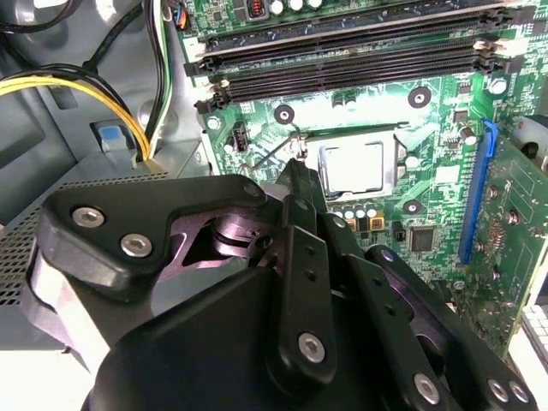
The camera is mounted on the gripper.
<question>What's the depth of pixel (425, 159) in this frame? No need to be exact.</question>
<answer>Somewhere near 0.21 metres.</answer>
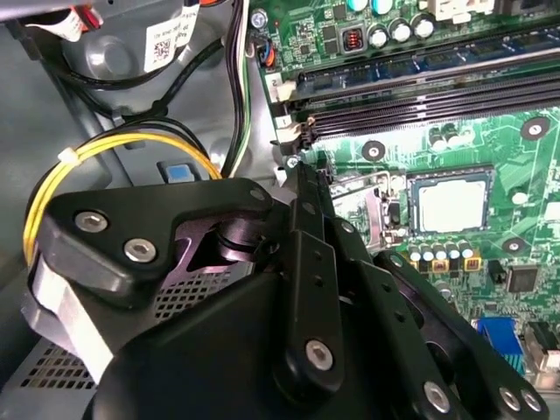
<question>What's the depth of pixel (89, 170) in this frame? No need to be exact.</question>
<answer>Somewhere near 0.20 metres.</answer>
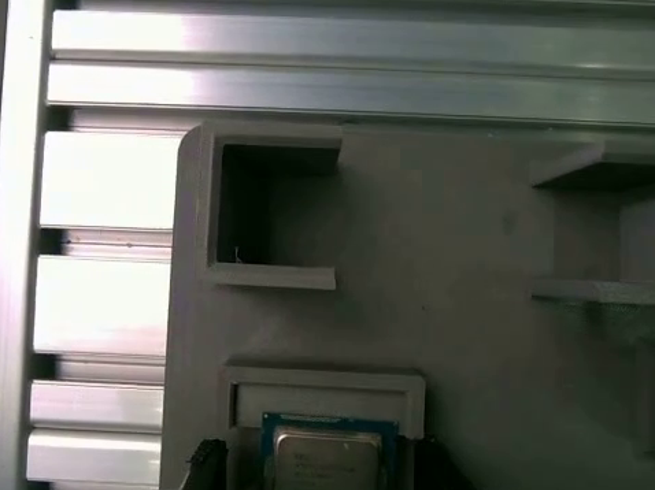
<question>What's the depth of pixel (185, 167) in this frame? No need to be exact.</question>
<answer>Somewhere near 0.17 metres.</answer>
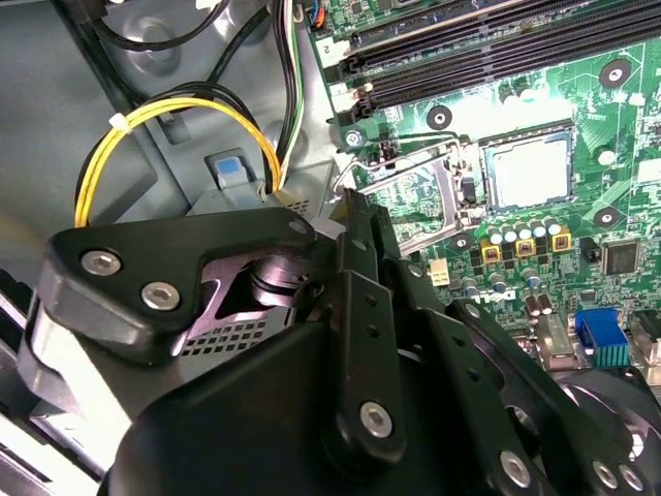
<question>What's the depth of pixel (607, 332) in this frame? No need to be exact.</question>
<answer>Somewhere near 0.24 metres.</answer>
